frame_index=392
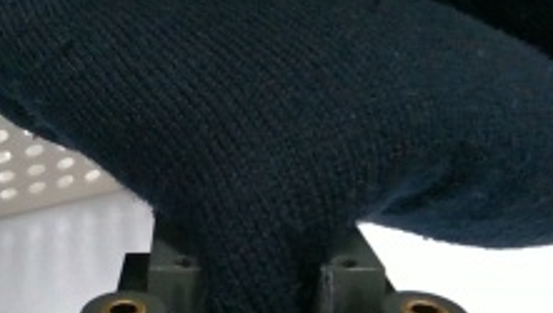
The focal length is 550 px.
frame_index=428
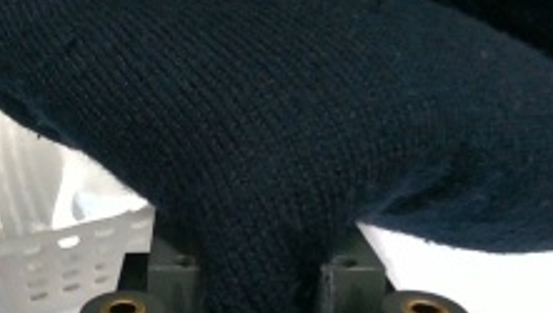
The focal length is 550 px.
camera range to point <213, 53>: 79 mm.
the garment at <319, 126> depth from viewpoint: 77 mm.
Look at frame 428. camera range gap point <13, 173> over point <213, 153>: 221 mm.
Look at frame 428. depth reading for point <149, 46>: 78 mm.
